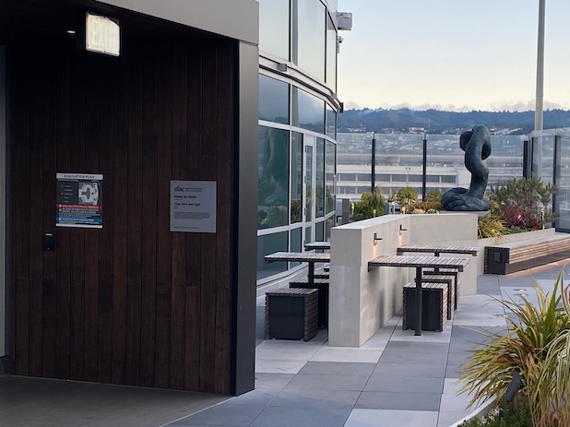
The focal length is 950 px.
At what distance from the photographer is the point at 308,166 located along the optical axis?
669 inches

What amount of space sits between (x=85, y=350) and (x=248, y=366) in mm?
1524

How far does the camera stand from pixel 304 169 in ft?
54.4

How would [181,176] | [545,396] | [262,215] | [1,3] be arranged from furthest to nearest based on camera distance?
[262,215], [181,176], [1,3], [545,396]

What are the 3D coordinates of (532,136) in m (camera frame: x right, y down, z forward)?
(7.57, -2.38, 28.48)

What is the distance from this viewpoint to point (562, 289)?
632cm

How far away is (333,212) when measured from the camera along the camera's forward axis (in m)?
21.1

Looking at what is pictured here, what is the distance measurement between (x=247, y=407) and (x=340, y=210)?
18.1m

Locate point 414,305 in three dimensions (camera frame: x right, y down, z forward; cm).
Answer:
(155, 110, 1126)

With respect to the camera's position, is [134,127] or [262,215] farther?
[262,215]

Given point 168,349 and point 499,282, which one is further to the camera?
point 499,282

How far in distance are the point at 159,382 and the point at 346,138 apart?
2122 centimetres

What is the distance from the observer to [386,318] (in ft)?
39.2

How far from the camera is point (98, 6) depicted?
22.1 ft

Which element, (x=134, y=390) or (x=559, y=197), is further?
(x=559, y=197)

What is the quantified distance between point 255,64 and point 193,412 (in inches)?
117

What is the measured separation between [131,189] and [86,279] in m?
0.91

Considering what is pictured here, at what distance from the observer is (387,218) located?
12.9 metres

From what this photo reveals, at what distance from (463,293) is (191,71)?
776cm

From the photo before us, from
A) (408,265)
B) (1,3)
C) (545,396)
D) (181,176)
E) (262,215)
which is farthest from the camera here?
(262,215)

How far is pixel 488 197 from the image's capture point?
20.7m

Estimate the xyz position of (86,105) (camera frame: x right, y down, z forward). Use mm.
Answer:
(-1702, -934, 8582)

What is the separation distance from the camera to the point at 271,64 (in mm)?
14540
